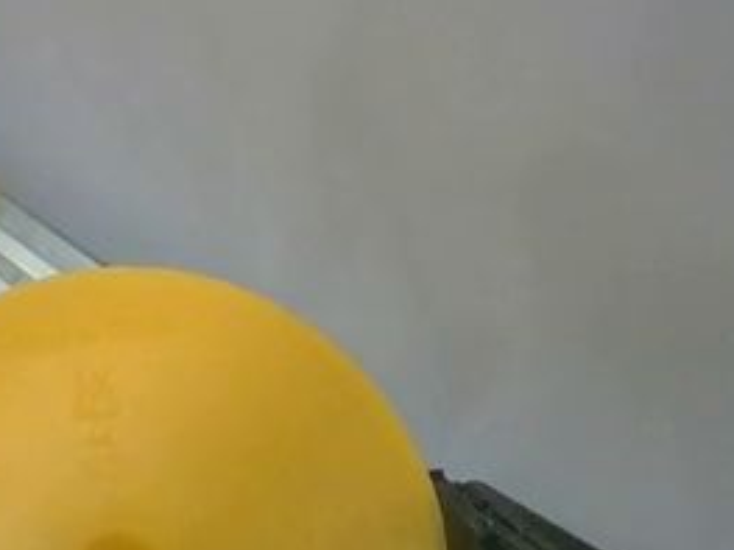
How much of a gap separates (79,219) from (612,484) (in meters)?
0.25

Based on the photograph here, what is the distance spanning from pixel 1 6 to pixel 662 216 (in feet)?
0.76

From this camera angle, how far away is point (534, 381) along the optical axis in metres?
0.40

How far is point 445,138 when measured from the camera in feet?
1.03

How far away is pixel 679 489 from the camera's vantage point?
0.41 meters

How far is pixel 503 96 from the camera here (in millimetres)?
288

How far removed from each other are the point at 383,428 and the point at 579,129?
15.2 cm

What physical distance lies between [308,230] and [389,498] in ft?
0.88

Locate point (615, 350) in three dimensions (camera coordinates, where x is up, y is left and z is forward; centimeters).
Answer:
(-2.1, -6.7, 35.7)

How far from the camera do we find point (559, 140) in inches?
11.40

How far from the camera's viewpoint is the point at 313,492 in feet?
0.45

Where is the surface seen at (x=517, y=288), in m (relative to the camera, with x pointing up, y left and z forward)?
(-0.004, -0.041, 0.360)

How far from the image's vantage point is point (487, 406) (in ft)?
1.45

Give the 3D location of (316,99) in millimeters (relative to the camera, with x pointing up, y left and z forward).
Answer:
(48, 15, 335)

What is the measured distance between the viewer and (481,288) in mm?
372

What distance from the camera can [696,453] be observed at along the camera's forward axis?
38.1cm
